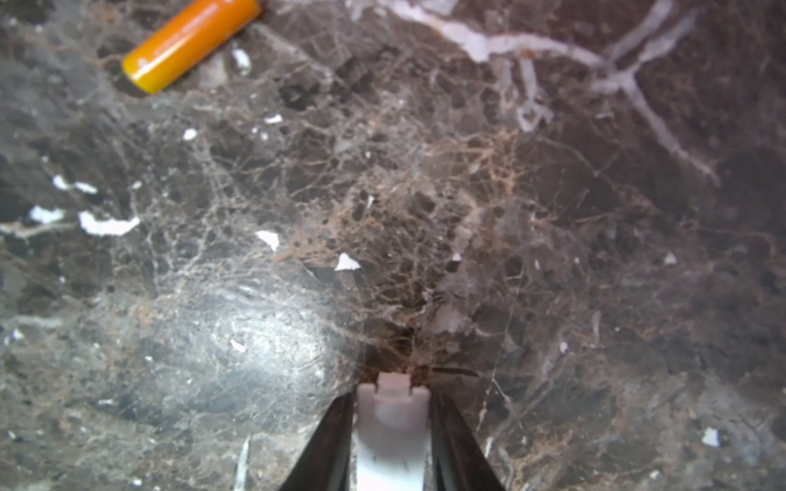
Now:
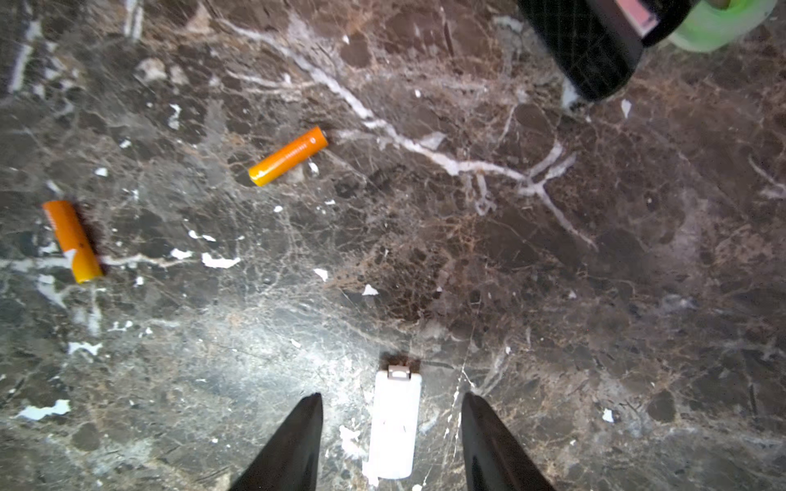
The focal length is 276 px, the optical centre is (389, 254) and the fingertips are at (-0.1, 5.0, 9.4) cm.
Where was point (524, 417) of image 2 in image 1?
[584, 442]
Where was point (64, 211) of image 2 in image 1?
out of view
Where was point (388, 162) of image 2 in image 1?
[367, 43]
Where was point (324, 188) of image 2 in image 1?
[262, 94]
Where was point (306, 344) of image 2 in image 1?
[253, 346]
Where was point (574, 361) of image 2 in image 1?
[665, 360]
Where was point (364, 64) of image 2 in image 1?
out of view
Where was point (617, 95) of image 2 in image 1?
out of view
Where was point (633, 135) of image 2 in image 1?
out of view
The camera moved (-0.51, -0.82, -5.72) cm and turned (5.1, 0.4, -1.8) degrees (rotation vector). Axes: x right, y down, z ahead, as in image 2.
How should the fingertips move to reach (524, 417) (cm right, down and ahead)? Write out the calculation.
Same point in image 1: (584, 442)
Lens distortion: small
With the camera's turn undone = (584, 442) rotated by (-5.1, -0.4, 1.8) degrees = (588, 486)
Parallax in y = 486 − 417 = 69 px
Pixels from centre = 486 − 254 = 232 px
Depth = (focal length × move down − pixels from centre × move ahead) / parallax = (276 × (-0.82) − 232 × (-5.72)) / 69 = (-226.32 − (-1327.04)) / 69 = 1100.72 / 69 = 16.0 cm
Right of the camera ≈ 7.8 cm
Down from the camera ≈ 8.9 cm
From the fingertips = (right, down, depth) − fingertips = (7.8, 8.9, 16.0) − (-0.1, 5.0, 9.4) = (7.9, 3.9, 6.6) cm
Between the fingers? no
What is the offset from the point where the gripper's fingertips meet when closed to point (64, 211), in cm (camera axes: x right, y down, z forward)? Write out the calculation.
Same point in image 1: out of view, so can't triangulate
Depth ≈ 14.9 cm
Right of the camera = (x − centre x) × depth / focal length = (64 − 389) × 14.9 / 276 = -17.5 cm
Down from the camera = (y − centre y) × depth / focal length = (211 − 254) × 14.9 / 276 = -2.3 cm
From the fingertips = (right, down, depth) − fingertips = (-17.5, -2.3, 14.9) − (-0.1, 5.0, 9.4) = (-17.4, -7.3, 5.5) cm
Between the fingers? no
